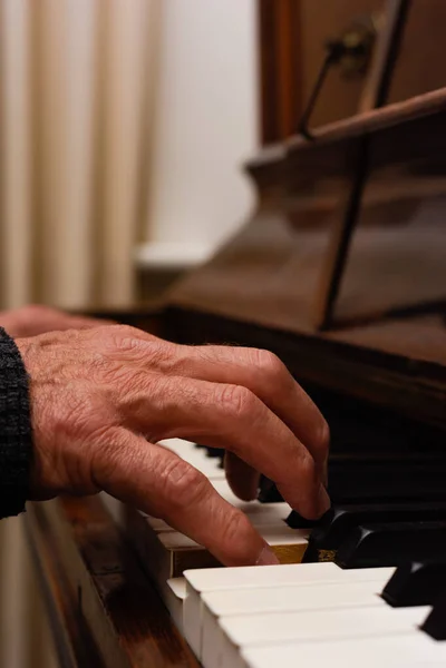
Distance, the white piano key at (257, 582) to point (303, 499)? Report lengths in millimeters. Format: JSON
Answer: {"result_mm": 44}
Please verify whether the lens is less than 200 millimeters from the white piano key at (257, 582). Format: JSON
Answer: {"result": false}
which one is more distant point (367, 360) or point (303, 499)
Format: JSON
Answer: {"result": "point (367, 360)"}
